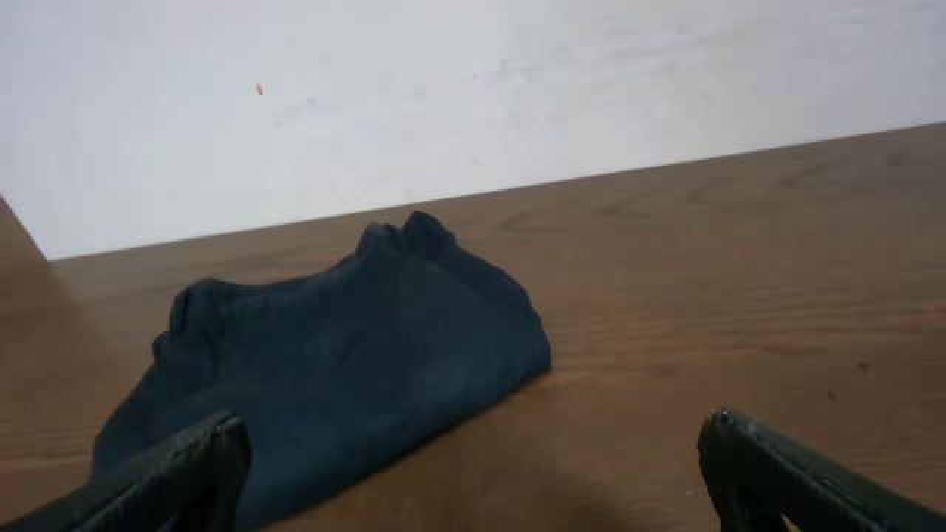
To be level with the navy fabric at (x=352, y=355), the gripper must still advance 7.5 in.
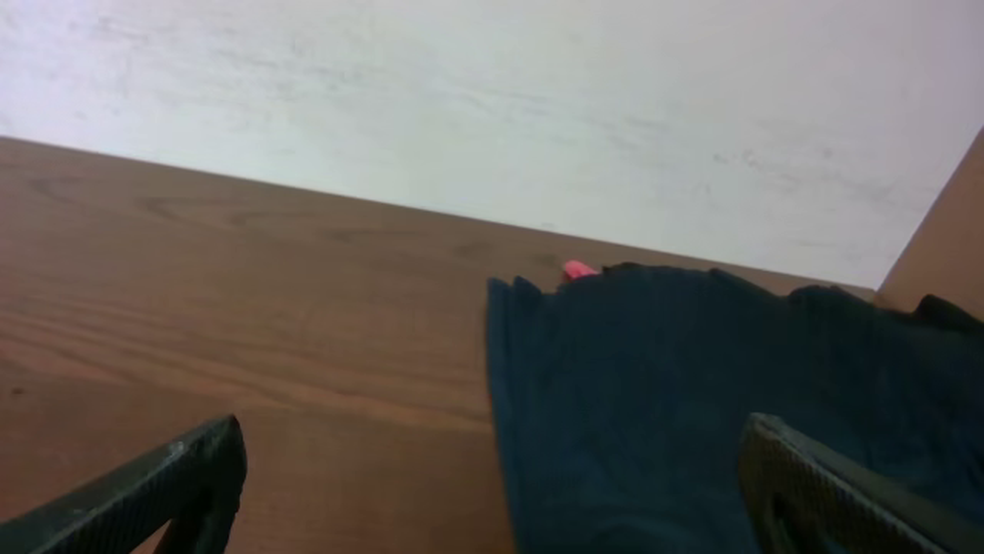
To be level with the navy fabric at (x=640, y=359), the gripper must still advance 10.3 in.
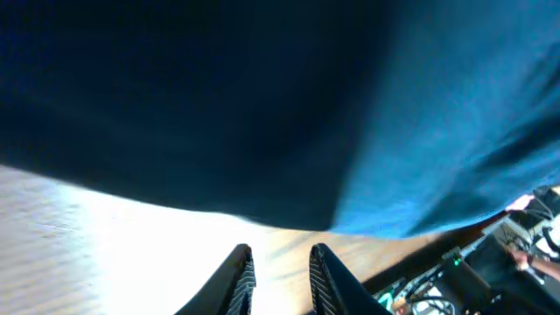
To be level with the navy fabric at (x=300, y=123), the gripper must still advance 1.5 in.
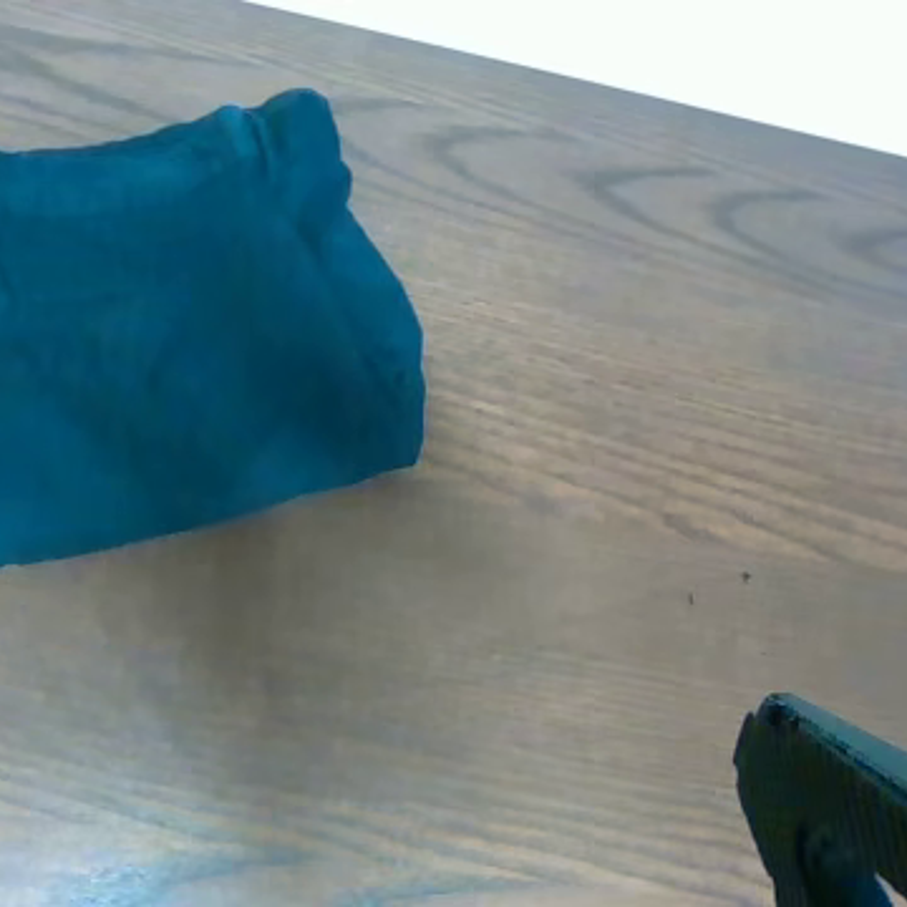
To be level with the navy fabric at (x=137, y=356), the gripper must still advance 12.3 in.
